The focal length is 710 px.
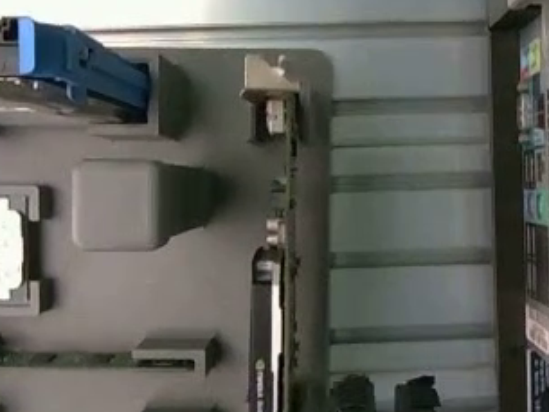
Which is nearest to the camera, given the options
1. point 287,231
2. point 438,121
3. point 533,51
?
point 287,231

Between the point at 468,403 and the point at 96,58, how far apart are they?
0.25 meters

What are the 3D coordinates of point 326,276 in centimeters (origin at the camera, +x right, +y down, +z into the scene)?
(2.8, 3.6, 36.9)

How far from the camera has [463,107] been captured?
0.36 metres

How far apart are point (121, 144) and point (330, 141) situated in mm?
106

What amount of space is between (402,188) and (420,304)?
6.2cm

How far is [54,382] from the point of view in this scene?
0.38 m

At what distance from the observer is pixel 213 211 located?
0.37 meters

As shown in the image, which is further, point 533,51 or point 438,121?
point 438,121

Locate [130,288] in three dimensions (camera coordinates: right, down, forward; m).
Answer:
(-0.073, 0.042, 0.374)

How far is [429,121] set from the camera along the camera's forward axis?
0.36 meters

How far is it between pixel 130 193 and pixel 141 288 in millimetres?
155

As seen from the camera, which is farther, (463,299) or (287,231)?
(463,299)

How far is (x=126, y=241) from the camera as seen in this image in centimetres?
22.9

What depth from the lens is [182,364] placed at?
35.1 centimetres

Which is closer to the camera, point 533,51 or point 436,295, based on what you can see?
point 533,51

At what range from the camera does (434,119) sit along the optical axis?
14.26 inches

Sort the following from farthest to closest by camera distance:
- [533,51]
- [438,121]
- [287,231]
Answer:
[438,121] → [533,51] → [287,231]

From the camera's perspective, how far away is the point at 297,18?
367mm

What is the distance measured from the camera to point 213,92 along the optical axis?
1.207 feet

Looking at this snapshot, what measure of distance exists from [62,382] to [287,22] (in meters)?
0.22

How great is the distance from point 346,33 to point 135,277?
0.547 feet

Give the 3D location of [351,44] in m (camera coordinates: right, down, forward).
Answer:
(0.041, -0.084, 0.365)
